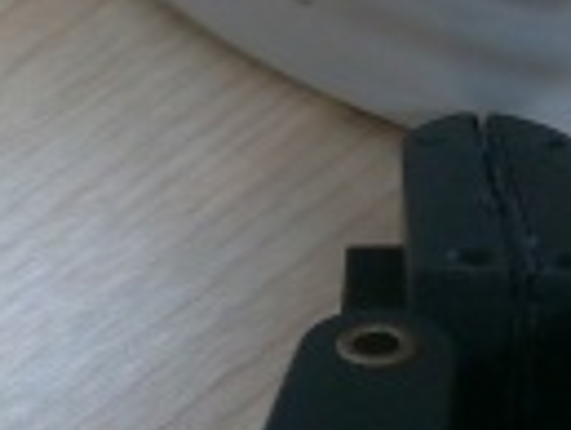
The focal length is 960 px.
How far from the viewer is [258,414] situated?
0.107 metres

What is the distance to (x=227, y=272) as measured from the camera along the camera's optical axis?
111 millimetres

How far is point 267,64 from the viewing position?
0.118 m

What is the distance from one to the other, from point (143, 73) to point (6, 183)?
20 mm

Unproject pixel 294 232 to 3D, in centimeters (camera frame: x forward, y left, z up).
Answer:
(11.3, -0.1, -0.2)

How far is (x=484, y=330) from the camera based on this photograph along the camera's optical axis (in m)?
0.079

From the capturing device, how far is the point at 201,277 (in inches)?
4.37

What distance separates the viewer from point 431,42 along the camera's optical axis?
98 mm

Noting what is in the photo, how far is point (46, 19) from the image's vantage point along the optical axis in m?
0.119

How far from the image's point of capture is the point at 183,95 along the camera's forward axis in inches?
4.63

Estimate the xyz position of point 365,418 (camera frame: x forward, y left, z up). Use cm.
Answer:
(6.6, -0.6, -1.4)

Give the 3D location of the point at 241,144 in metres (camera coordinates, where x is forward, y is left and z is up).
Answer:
(0.116, 0.005, 0.008)

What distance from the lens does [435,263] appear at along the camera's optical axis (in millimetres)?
79
